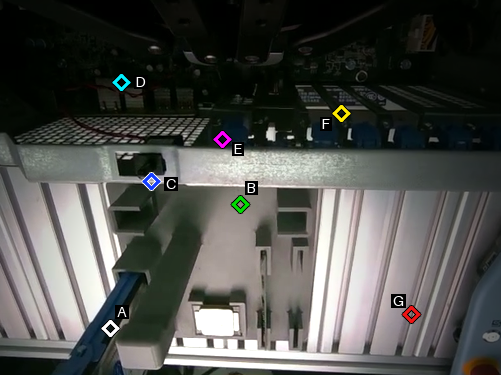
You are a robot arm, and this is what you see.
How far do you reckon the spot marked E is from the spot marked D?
About 0.127 metres.

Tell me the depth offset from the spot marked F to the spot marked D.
About 0.079 metres.

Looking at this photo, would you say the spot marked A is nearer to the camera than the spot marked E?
Nope.

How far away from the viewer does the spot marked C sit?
About 0.132 metres.

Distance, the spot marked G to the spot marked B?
About 0.248 metres.

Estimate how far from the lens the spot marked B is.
About 0.322 metres.

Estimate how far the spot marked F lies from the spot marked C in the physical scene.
About 0.095 metres.

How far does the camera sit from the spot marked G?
About 0.379 metres.

